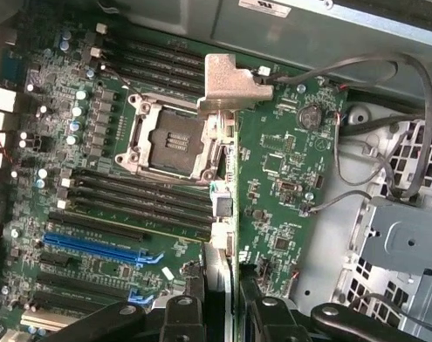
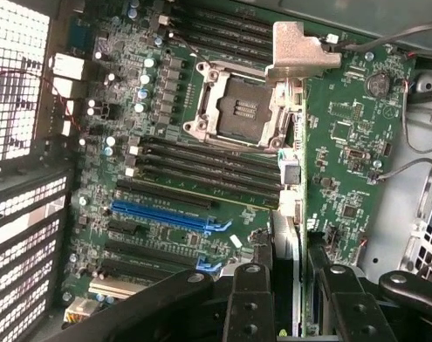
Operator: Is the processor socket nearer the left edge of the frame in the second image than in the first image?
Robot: no
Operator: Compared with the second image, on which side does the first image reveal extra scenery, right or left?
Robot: right
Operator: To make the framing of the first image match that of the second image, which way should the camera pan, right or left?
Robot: left
